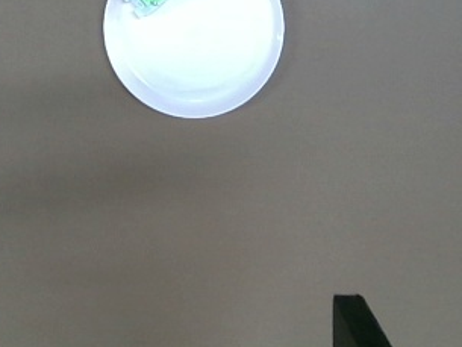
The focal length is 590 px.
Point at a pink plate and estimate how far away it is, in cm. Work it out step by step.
Pixel: (211, 55)
Opposite edges: (103, 28), (284, 28)
Apparent size = 284 − 103 = 181 px
Physical size ≈ 18.6 cm
Depth = focal length × physical size ÷ apparent size = 590 × 18.6 ÷ 181 = 60.6 cm
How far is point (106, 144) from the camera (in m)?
0.642
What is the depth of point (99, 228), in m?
0.658
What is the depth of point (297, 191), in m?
0.643
